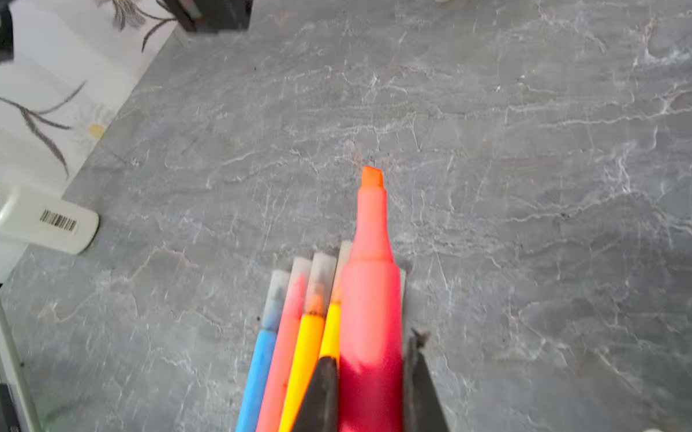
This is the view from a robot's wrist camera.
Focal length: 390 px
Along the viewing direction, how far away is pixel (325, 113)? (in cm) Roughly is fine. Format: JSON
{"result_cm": 33}
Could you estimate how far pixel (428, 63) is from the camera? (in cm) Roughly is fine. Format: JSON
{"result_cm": 28}
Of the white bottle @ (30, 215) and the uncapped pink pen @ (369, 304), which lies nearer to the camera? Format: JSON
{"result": "uncapped pink pen"}
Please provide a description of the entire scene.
An uncapped pinkish-red marker with an orange tip is held between dark gripper fingers at the bottom of the view. Behind it, blue, pink and yellow markers with translucent caps lie side by side on a grey surface with pale veins. A white cylindrical object bearing a barcode is at the left, and a white area with a plant-like pattern is visible at the upper left.
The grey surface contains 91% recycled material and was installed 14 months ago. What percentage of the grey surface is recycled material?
The grey surface contains 91% recycled material.
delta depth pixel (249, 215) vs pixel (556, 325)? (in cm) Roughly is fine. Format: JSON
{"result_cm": 15}
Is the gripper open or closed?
The gripper is closed around an object.
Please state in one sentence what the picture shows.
The picture shows a gripper holding an uncapped pinkish-red marker with an orange tip above a grey, marble-patterned surface, with several other colourful markers lying behind it.
